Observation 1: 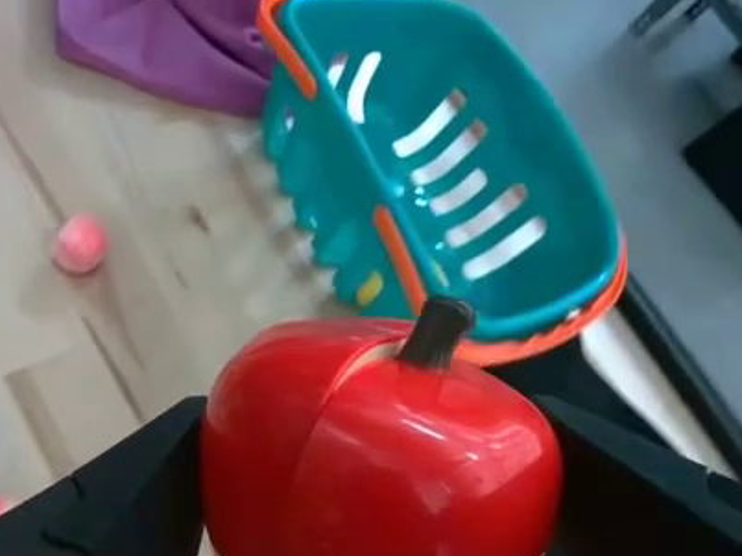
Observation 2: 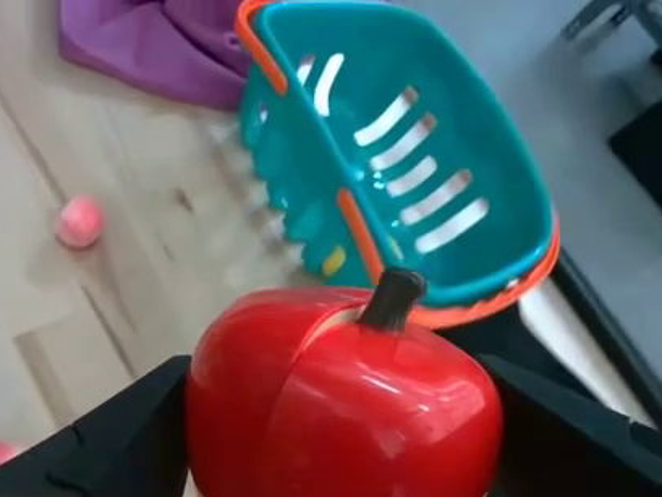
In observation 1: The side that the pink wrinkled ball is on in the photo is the left.
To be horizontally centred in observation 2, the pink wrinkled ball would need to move right.
